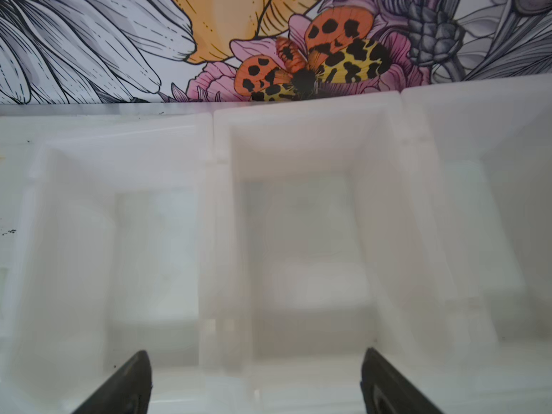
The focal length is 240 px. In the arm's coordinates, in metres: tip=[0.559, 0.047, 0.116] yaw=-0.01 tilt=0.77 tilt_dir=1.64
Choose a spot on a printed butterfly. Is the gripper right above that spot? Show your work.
Printed butterfly: at (346, 58)
Going straight down, the gripper lands at: (266, 331)
Gap right in the picture ≈ 0.076 m
Gap up in the picture ≈ 0.225 m
Picture right, in the arm's axes = (cos(yaw), sin(yaw)) = (cos(-0.01), sin(-0.01)) = (1.000, -0.010)
Picture up, in the arm's axes = (-sin(yaw), cos(yaw)) = (0.010, 1.000)
Move = gap right · picture right + gap up · picture up = 0.076 · (1.000, -0.010) + 0.225 · (0.010, 1.000) = (0.078, 0.224) m
New position = tip + move = (0.559, 0.047) + (0.078, 0.224) = (0.637, 0.271) m
Distance to move = √(0.078² + 0.224²) = 0.237 m
Lined up (within 0.02 m)? 0.237 ≥ 0.02, so no
